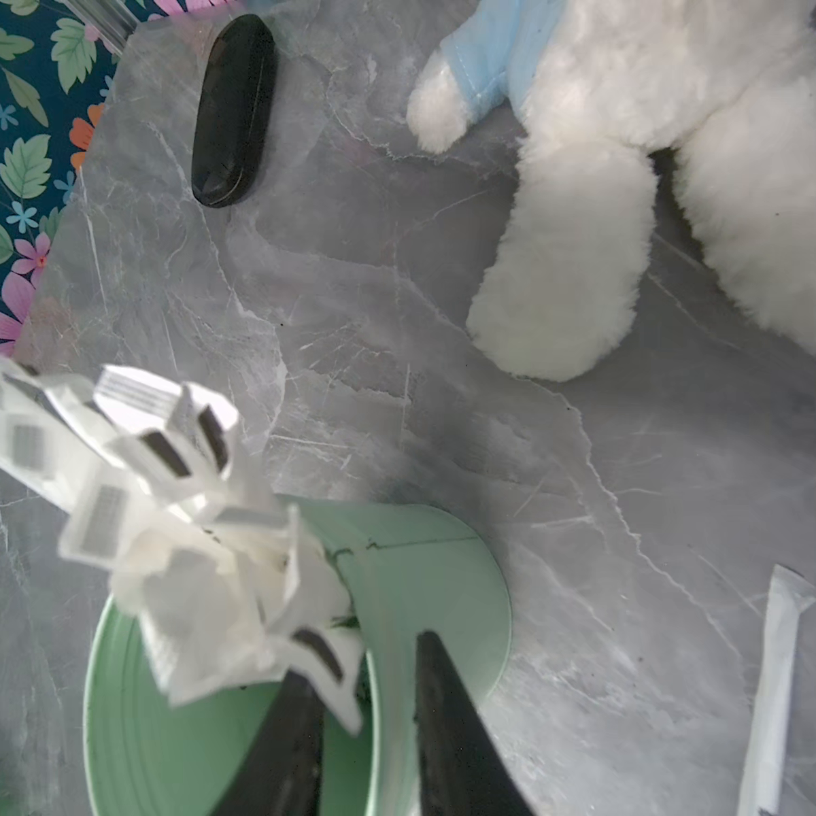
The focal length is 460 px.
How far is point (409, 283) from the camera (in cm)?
29.9
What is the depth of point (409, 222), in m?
0.31
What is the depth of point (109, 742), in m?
0.14
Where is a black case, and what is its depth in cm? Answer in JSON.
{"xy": [233, 106], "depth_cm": 36.5}
